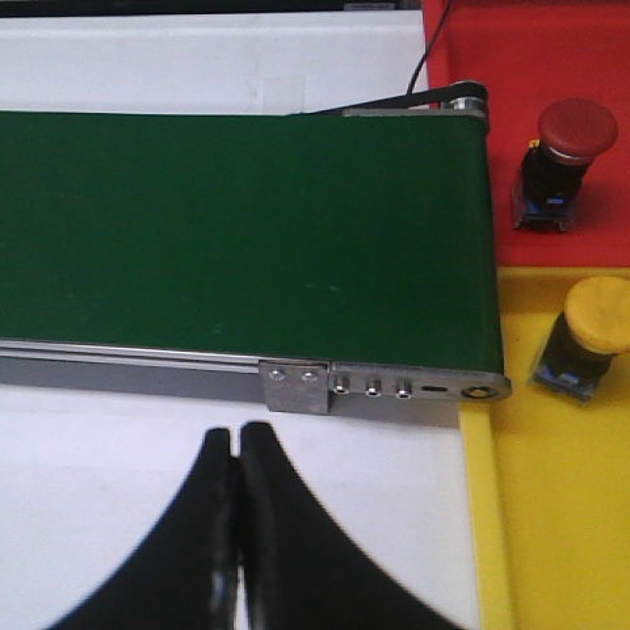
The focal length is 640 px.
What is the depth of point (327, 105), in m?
0.47
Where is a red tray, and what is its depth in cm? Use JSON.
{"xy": [540, 53], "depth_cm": 46.4}
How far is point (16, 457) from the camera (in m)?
0.38
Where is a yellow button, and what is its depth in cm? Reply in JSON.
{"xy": [612, 315], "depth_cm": 29.0}
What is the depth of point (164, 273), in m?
0.34
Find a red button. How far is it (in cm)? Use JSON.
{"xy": [576, 127], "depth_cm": 33.6}
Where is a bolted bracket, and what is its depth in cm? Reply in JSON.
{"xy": [294, 383], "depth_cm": 32.3}
